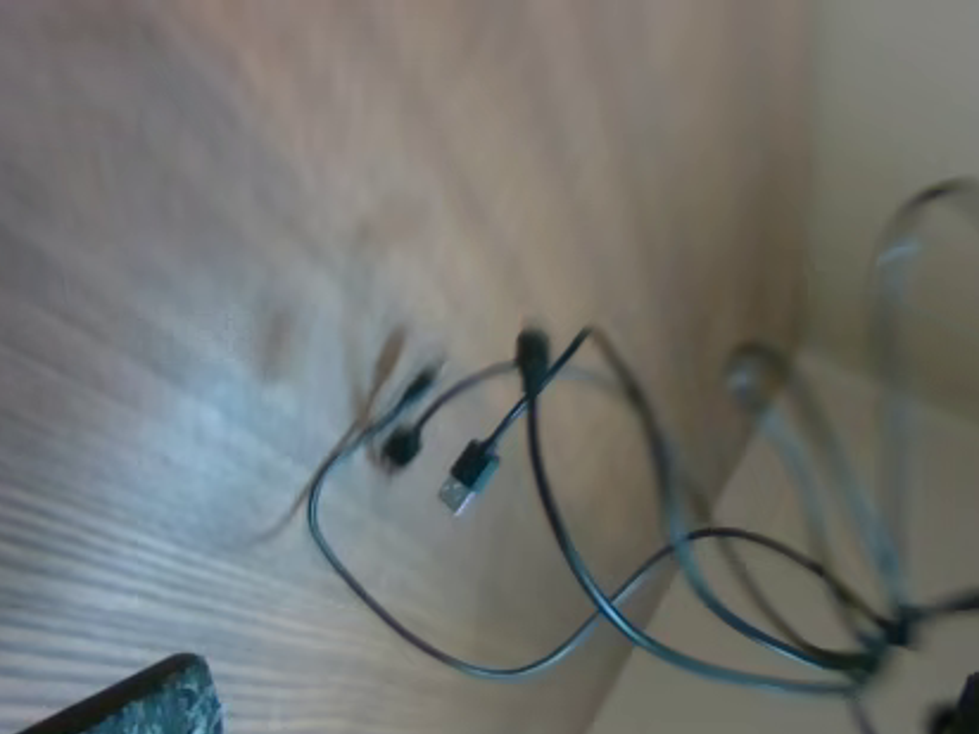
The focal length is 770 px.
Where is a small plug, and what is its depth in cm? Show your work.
Position in the image: (476, 466)
Edges: (449, 507), (488, 448)
Apparent size = √((488 − 449)² + (507 − 448)²) = 71 px
True size ≈ 3.9 cm
Depth = focal length × true size ÷ apparent size = 770 × 3.9 ÷ 71 = 42.3 cm
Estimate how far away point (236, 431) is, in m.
0.27
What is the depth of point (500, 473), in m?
0.46
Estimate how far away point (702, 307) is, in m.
0.62
